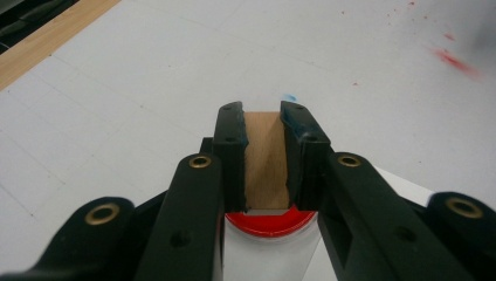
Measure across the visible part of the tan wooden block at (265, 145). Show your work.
Physical size ≈ 3.8 cm
Endpoints: (265, 111), (266, 209)
Size in pixels = √((266 − 265)² + (209 − 111)²) = 98 px
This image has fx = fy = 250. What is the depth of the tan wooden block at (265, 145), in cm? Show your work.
Depth = focal length × physical size ÷ size in pixels = 250 × 3.8 ÷ 98 = 9.7 cm
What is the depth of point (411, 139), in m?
0.19
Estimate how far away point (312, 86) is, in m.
0.23
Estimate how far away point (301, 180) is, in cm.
8.5
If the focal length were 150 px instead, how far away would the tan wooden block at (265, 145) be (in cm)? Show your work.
Depth = focal length × physical size ÷ size in pixels = 150 × 3.8 ÷ 98 = 5.8 cm
